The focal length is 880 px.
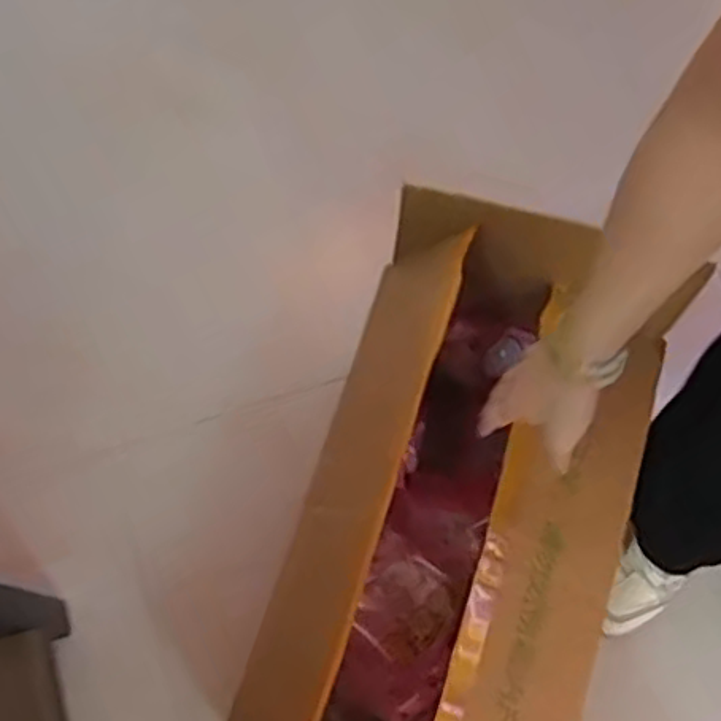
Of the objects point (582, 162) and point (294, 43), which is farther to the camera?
point (582, 162)

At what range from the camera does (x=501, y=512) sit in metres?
0.739

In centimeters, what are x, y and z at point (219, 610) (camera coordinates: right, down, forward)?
(-16.5, 29.4, 102.1)

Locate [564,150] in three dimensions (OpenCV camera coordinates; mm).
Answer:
(364, -373, 1600)

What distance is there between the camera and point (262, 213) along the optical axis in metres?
1.468

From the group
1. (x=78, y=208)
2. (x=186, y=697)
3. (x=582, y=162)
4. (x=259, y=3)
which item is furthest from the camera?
(x=582, y=162)

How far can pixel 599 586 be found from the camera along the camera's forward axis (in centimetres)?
76.8

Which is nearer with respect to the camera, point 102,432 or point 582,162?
point 102,432

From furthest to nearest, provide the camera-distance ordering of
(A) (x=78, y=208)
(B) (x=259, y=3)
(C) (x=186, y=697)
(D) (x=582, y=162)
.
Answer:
(D) (x=582, y=162) > (B) (x=259, y=3) > (A) (x=78, y=208) > (C) (x=186, y=697)

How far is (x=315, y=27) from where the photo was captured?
1454mm

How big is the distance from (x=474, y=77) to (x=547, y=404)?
103.5 cm

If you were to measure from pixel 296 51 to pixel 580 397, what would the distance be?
1.051m

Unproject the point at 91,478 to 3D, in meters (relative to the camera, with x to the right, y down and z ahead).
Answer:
(-0.298, 0.132, 0.975)

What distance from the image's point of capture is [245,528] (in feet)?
3.433

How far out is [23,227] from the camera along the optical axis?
3.566 feet

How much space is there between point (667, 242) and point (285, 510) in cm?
68.7

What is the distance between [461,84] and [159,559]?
950 millimetres

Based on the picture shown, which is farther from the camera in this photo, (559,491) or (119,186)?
(119,186)

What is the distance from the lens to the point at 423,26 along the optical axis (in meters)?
1.506

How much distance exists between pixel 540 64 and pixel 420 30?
8.29 inches

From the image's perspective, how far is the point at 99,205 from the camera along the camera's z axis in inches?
45.48

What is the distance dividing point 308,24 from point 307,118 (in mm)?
142

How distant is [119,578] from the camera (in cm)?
97.8
